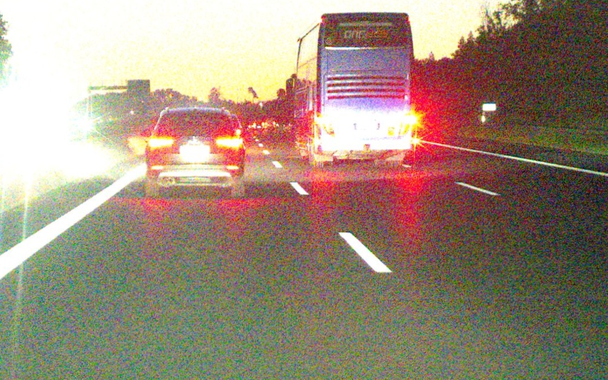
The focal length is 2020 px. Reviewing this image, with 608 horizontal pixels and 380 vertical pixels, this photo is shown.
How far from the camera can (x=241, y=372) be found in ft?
38.1

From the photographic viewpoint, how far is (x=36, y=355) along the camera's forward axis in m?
12.3

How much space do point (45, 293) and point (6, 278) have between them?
57.6 inches

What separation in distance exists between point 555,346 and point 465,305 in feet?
8.16

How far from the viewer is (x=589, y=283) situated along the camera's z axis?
58.5ft

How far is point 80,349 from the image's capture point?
12.7 metres

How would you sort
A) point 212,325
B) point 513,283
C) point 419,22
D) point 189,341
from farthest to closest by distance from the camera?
point 419,22 > point 513,283 > point 212,325 > point 189,341

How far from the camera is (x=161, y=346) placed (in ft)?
42.2

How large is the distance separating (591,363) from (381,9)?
39.0 meters

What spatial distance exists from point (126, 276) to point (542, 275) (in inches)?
151

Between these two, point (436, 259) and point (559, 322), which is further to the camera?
point (436, 259)

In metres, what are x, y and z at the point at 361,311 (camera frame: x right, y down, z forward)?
(0.44, 0.90, 15.29)

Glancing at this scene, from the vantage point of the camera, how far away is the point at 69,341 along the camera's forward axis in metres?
13.4

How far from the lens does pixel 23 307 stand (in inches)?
601

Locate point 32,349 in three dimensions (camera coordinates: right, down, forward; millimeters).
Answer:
(-1674, 980, 12464)

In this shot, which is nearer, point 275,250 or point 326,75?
point 275,250

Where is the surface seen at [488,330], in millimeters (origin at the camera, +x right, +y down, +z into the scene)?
(1273, 957, 14056)

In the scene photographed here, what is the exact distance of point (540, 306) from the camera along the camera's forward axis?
15.8m

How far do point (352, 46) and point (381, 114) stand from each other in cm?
185

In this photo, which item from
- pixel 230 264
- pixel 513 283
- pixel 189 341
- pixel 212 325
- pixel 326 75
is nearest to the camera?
pixel 189 341

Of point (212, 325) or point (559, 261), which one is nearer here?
point (212, 325)

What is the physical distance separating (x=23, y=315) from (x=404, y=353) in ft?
10.9

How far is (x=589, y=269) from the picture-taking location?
19394 millimetres
